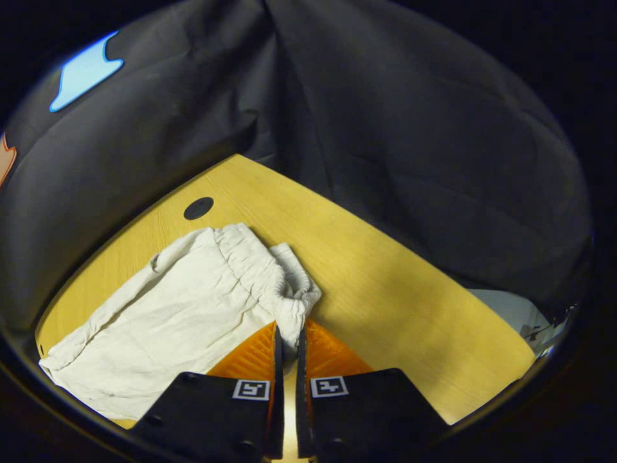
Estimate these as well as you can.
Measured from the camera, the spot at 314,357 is 9 cm away.
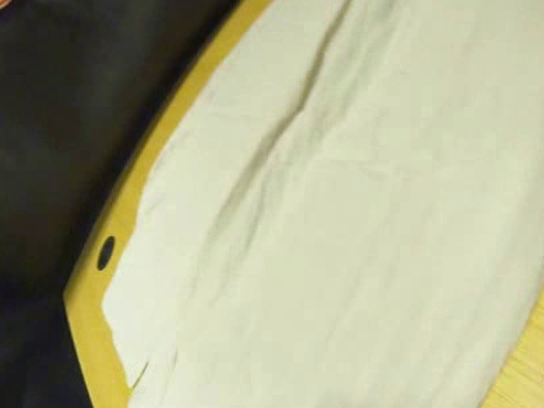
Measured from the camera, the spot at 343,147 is 28 cm away.
